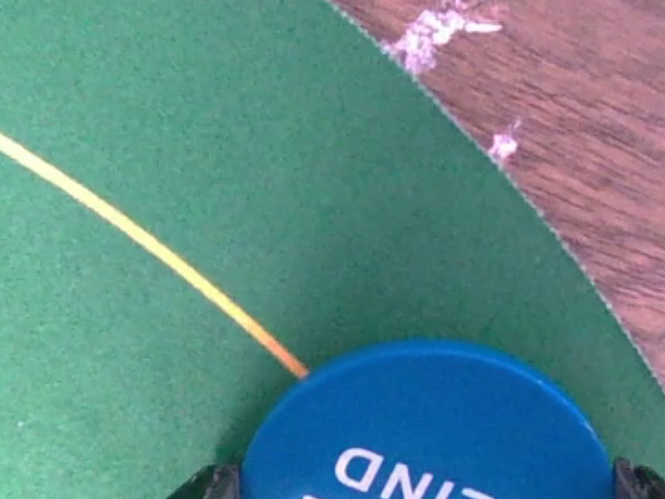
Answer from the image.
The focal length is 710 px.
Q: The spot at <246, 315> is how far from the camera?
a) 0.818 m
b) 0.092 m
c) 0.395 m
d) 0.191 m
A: b
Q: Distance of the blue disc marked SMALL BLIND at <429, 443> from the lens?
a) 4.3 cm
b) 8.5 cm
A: b
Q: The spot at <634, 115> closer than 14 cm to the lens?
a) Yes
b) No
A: a
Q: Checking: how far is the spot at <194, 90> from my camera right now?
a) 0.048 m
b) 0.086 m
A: b
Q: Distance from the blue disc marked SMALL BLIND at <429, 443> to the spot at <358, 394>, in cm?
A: 1.1 cm.
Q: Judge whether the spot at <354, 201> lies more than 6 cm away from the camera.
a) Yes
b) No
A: a
